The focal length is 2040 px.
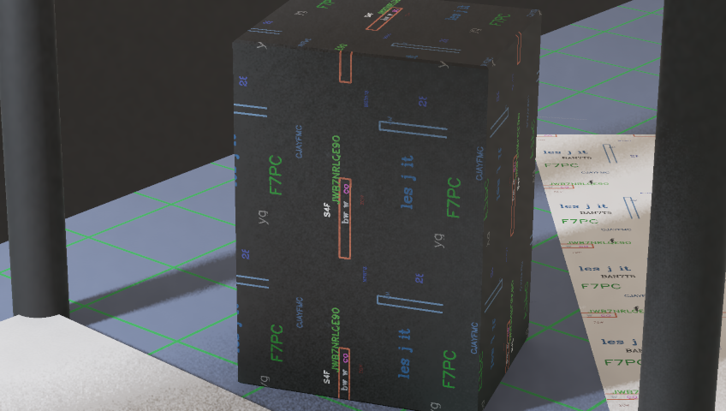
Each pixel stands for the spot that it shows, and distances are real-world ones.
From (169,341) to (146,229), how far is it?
0.11 metres

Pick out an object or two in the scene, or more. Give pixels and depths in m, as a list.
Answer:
- box (385,199): 0.651 m

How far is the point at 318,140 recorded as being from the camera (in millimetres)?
651

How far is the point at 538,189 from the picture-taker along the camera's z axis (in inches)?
34.16

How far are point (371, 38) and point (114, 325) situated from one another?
6.25 inches

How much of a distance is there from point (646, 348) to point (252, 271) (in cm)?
18.3

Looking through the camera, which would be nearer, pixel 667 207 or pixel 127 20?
pixel 667 207

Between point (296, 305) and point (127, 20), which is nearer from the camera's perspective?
point (296, 305)

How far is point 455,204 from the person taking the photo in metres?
0.64

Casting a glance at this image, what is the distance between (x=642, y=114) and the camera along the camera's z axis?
0.96m

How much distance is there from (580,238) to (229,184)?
0.511 feet

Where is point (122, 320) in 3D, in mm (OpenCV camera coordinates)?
(-87, 42, 740)

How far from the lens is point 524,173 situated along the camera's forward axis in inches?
27.15

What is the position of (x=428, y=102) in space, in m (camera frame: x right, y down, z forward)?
(0.020, -0.032, 0.634)

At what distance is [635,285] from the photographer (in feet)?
2.54

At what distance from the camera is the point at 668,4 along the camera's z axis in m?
0.50

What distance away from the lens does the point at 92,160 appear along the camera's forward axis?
3.21 m

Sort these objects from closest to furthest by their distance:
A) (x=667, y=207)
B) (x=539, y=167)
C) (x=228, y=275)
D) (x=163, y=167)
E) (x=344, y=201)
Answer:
(x=667, y=207) < (x=344, y=201) < (x=228, y=275) < (x=539, y=167) < (x=163, y=167)
